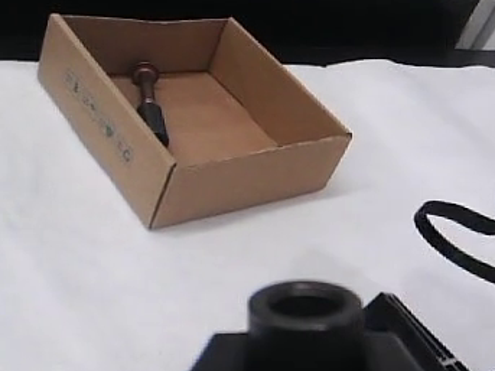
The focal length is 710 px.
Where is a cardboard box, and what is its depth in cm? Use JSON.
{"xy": [209, 59], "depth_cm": 55.5}
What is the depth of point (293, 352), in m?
0.10
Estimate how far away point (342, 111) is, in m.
0.61
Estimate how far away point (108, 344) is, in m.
0.34
